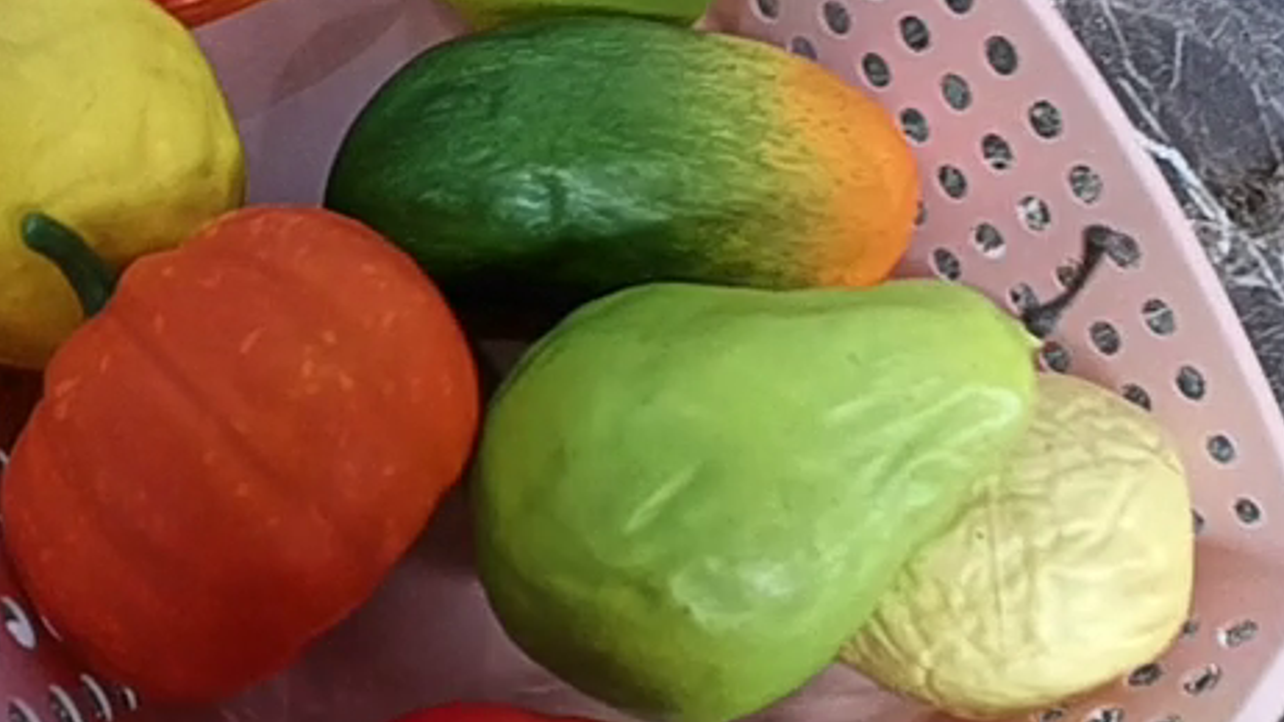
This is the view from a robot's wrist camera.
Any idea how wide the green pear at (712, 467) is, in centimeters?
7.4 centimeters
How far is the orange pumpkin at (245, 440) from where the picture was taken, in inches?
4.5 inches
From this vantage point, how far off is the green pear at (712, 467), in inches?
4.9 inches
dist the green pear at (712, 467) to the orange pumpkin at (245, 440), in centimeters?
6.0 centimeters
